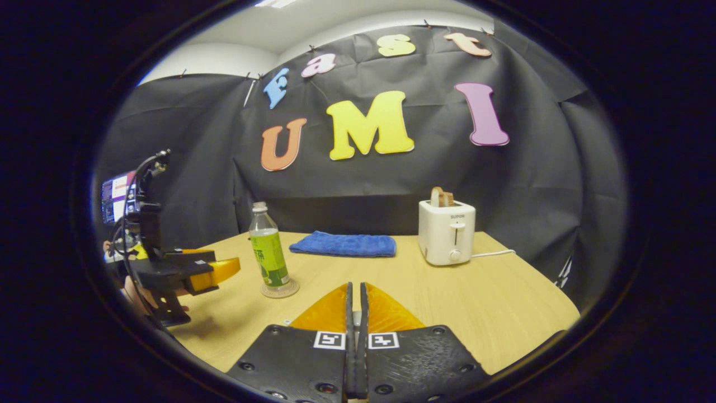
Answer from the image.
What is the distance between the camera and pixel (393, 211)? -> About 654 mm.
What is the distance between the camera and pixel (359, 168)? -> About 682 mm.
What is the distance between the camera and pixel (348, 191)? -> About 708 mm.
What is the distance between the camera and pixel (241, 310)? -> About 220 mm.
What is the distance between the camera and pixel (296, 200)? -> About 797 mm.
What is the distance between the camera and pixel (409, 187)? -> About 619 mm.
